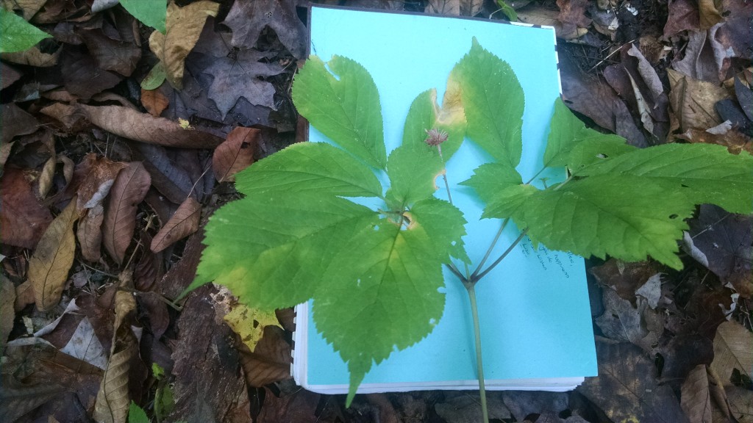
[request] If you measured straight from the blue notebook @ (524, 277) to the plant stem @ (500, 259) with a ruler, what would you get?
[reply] 0.05 m
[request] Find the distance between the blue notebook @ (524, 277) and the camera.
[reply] 0.45 m
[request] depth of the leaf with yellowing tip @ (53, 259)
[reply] 0.45 m
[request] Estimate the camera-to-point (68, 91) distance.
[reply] 0.48 m
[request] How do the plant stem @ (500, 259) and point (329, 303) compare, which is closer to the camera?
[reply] point (329, 303)
